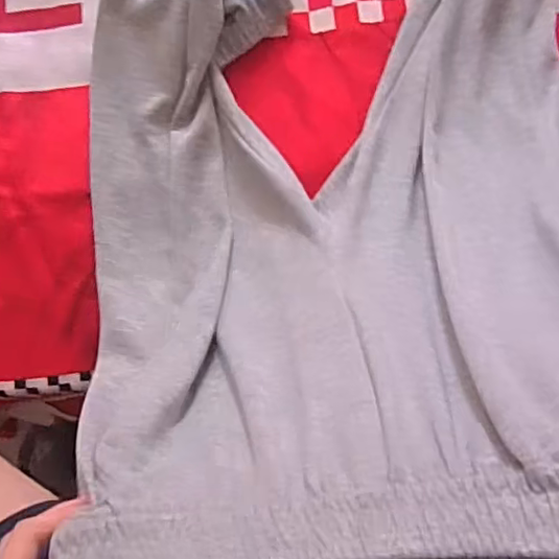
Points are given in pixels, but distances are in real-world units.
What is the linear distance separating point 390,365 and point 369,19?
1.344ft

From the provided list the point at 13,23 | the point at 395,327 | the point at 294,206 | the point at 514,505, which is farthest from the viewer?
the point at 13,23

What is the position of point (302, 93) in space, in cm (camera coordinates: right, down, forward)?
(2.2, -19.3, 66.5)

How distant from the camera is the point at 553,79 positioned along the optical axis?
64.9cm

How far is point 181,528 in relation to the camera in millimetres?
350

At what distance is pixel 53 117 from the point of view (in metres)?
0.634

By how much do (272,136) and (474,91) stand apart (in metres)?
0.205

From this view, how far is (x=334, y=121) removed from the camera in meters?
0.656

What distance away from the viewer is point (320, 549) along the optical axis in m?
0.326

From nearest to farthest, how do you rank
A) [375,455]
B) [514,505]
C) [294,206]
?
[514,505] → [375,455] → [294,206]

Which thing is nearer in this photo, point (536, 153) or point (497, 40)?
point (536, 153)

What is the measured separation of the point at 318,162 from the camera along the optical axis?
25.36 inches

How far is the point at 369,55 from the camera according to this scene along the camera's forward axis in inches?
26.34

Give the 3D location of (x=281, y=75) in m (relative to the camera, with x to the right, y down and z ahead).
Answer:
(0.001, -0.213, 0.669)

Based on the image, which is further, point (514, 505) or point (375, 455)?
point (375, 455)

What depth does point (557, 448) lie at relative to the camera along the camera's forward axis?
1.148 feet

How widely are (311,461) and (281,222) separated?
248 mm

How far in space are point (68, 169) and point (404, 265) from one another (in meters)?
0.337

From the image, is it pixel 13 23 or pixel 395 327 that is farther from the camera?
pixel 13 23

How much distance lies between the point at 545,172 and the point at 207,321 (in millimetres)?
323

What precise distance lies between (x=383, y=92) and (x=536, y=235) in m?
0.211

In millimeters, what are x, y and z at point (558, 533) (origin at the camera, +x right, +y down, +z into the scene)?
(128, 117, 316)

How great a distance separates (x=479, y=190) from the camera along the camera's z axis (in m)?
0.597
